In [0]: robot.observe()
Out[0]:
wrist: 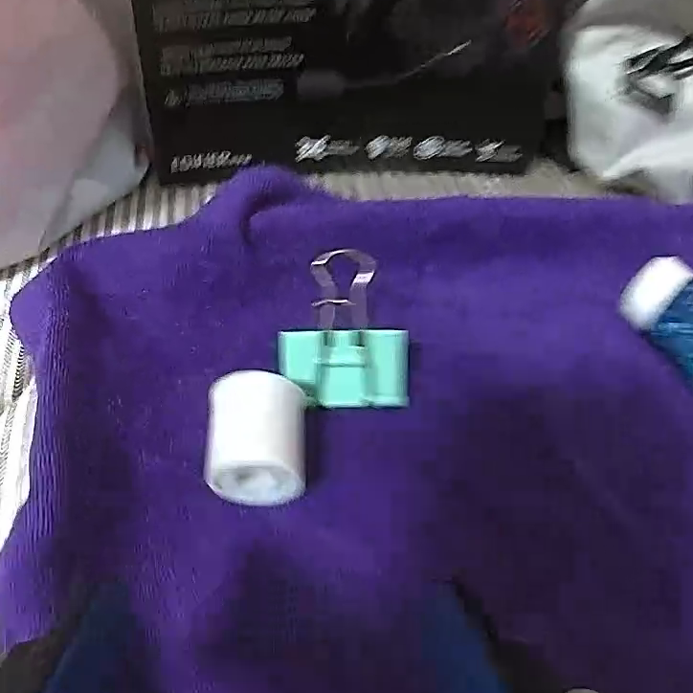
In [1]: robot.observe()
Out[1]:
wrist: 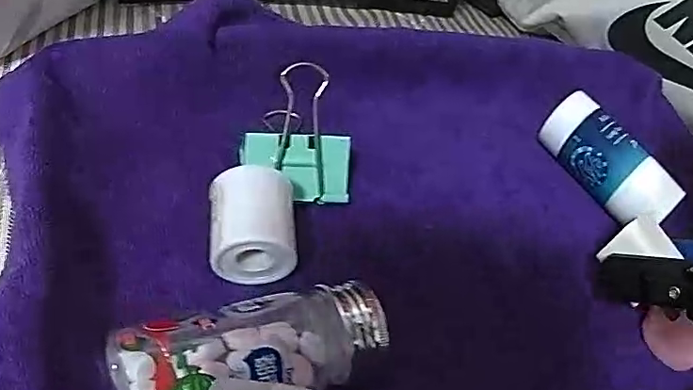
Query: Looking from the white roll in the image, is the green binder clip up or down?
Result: up
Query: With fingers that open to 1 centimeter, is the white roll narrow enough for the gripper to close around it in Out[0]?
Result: no
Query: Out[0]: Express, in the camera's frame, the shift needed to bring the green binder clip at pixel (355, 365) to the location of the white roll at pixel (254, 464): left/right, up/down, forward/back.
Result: left 3.4 centimeters, down 3.3 centimeters, back 3.2 centimeters
